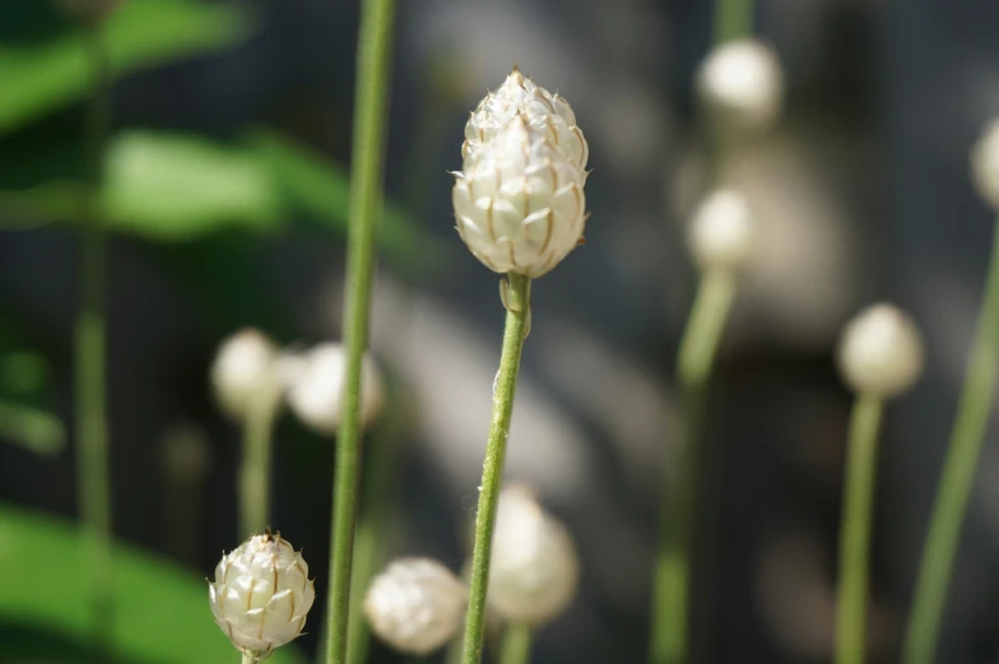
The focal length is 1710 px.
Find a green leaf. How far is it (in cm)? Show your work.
Location: (334, 199)
Opposite edges: (250, 140), (441, 265)
Size in pixels = sqrt((441 - 250)**2 + (265 - 140)**2) = 228 px
Actual size ~ 4.1 cm
Distance = focal length * actual size / size in pixels = 1710 * 4.1 / 228 = 30.7 cm
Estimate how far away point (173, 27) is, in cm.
33.1
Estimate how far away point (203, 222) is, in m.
0.30
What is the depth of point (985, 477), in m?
0.38
